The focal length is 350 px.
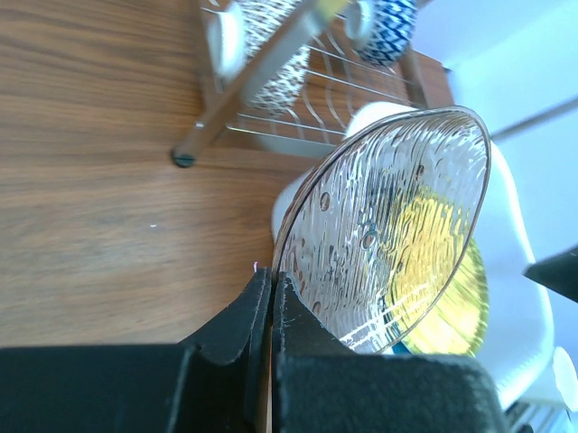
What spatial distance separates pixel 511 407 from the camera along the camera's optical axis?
0.607 meters

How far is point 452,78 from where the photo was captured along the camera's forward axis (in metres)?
0.884

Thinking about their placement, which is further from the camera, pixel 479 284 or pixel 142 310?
pixel 479 284

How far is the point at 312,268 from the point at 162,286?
18.4 centimetres

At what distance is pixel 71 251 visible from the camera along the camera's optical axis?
26.8cm

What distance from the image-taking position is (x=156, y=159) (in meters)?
0.330

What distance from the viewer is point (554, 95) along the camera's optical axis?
2.372ft

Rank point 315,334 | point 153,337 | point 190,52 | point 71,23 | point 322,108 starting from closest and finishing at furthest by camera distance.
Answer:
point 315,334
point 153,337
point 71,23
point 190,52
point 322,108

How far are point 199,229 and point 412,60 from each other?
44.8cm

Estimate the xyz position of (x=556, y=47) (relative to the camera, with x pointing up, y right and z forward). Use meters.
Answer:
(0.354, 0.539, 0.717)

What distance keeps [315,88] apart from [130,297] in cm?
32.2

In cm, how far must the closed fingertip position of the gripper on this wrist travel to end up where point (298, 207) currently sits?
3.2

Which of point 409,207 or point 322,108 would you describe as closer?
point 409,207

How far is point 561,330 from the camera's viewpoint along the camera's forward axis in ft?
2.400

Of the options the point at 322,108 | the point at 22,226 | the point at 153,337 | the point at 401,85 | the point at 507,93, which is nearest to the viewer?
the point at 22,226

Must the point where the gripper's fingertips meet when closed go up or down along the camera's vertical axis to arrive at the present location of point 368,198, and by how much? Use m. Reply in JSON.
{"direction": "up", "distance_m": 0.035}

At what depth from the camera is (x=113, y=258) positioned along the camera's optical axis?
0.285m

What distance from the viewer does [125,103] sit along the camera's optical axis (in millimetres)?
326

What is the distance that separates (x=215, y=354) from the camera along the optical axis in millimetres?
65

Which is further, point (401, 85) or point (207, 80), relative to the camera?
point (401, 85)

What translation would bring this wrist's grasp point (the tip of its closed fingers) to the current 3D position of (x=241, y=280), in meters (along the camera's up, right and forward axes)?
(-0.036, -0.045, 0.204)

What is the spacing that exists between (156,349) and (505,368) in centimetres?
42.7

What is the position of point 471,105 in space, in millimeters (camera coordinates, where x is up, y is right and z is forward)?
(279, 432, 851)

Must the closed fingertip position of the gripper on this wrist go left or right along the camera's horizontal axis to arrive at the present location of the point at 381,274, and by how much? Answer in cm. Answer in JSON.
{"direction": "right", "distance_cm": 5.8}

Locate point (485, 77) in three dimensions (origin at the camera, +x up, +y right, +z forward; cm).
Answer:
(33.7, 45.1, 82.4)

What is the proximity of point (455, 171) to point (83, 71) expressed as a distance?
317 millimetres

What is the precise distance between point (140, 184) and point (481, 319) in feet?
1.227
